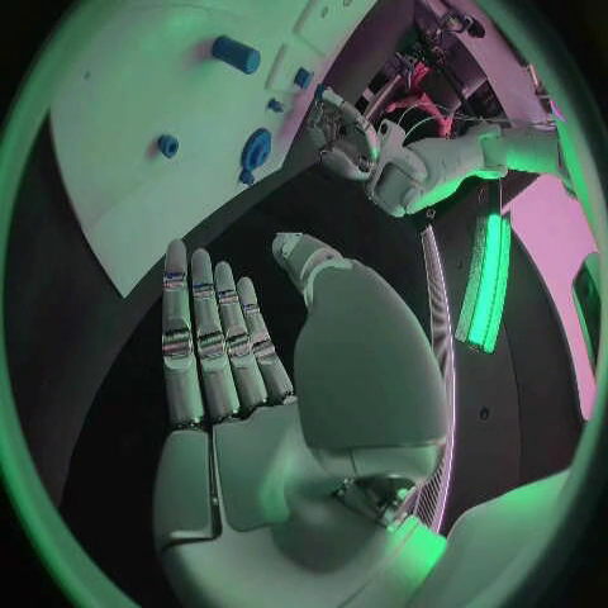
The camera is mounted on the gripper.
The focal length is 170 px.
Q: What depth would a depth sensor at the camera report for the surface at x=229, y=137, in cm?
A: 16.4
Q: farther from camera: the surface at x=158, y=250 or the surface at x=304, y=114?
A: surface at x=304, y=114
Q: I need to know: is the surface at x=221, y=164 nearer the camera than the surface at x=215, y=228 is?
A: yes
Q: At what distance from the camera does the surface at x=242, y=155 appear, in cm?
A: 21.2
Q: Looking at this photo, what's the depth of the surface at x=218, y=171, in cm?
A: 19.2
